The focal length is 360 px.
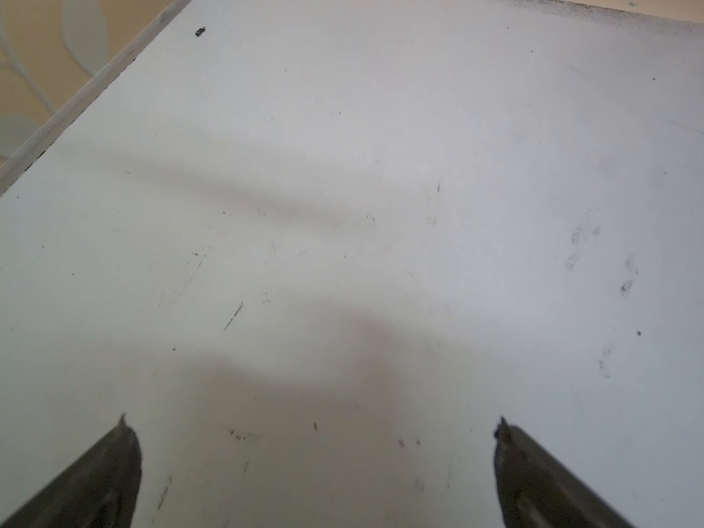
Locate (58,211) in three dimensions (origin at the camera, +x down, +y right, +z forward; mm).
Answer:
(-26, -153, 171)

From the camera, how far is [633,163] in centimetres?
22.8

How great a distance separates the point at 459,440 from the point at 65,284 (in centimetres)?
18.0

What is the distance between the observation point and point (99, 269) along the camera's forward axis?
159 mm

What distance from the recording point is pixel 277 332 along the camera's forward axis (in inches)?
6.09

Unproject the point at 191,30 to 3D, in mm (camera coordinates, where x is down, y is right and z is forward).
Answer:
(-171, -126, 260)

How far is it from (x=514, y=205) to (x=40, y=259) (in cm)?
24.3

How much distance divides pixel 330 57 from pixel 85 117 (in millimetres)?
169

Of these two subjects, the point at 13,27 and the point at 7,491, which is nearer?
the point at 7,491

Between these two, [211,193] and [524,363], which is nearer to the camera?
[524,363]

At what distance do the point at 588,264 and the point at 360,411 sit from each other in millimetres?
133

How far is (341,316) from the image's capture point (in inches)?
6.35

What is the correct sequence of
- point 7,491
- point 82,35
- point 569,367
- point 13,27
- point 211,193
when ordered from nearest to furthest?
point 7,491, point 569,367, point 211,193, point 13,27, point 82,35

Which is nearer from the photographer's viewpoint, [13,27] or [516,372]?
[516,372]

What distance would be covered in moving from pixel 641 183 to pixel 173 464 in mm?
272

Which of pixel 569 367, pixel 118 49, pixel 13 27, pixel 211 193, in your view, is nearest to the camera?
pixel 569 367

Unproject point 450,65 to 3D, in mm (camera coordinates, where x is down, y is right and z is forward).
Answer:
(-137, 71, 264)

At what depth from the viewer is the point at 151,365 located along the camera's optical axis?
14.2cm

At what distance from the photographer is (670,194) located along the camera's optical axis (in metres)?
0.218

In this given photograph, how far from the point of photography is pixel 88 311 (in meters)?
0.149

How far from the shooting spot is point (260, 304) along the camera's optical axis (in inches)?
6.29

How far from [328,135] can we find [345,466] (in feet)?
0.542

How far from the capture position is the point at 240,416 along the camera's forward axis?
137mm
